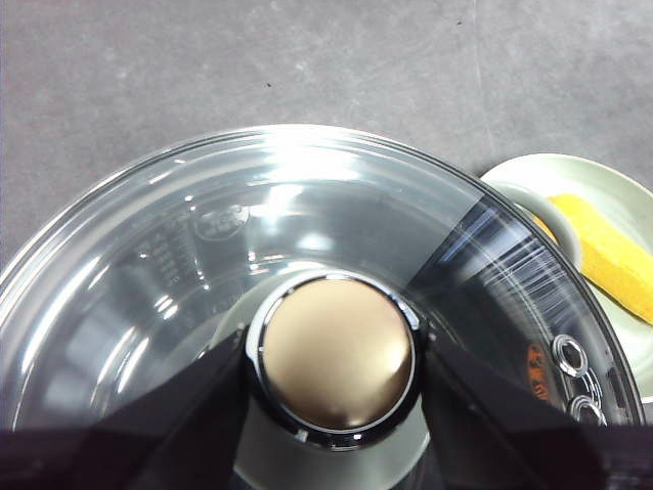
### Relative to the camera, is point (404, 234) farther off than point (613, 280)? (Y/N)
N.

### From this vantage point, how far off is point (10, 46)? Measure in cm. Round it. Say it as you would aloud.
Forty-one centimetres.

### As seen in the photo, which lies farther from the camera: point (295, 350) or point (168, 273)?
Point (168, 273).

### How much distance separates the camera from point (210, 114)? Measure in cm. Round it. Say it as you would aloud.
Forty centimetres.

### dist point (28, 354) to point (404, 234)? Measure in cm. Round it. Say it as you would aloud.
Sixteen centimetres.

